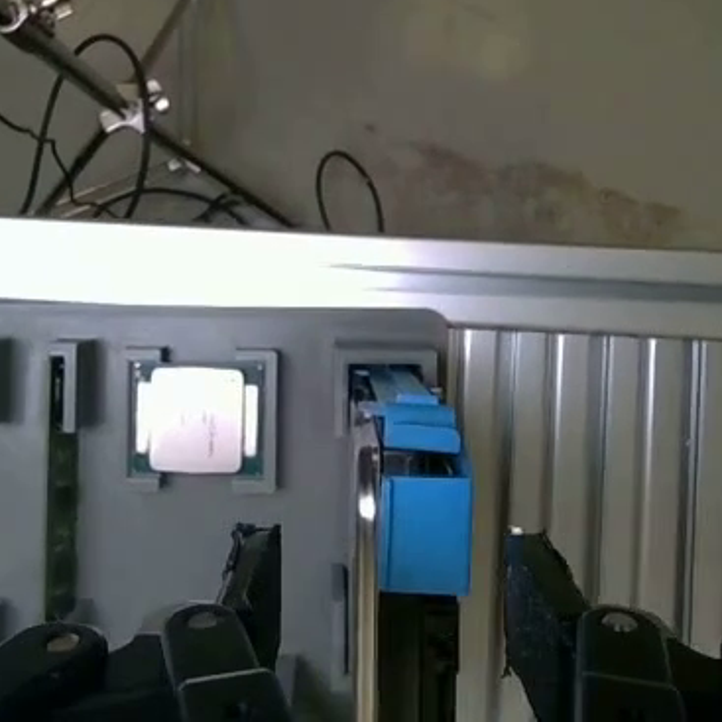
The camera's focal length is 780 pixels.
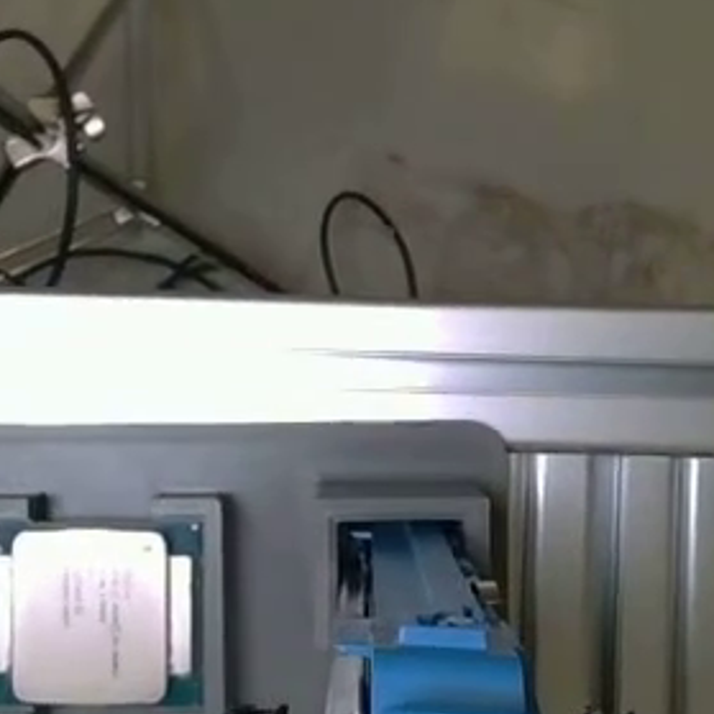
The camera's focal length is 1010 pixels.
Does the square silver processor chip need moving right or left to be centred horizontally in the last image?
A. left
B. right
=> B. right
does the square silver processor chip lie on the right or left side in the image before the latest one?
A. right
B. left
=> B. left
